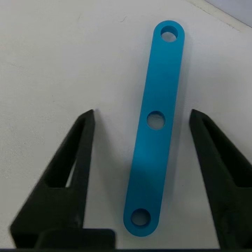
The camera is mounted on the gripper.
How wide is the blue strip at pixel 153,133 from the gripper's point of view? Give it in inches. Approximately 0.7 in.
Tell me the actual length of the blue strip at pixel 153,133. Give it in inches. 4.7 in or so.
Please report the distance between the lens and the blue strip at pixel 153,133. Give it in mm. 121 mm or so.
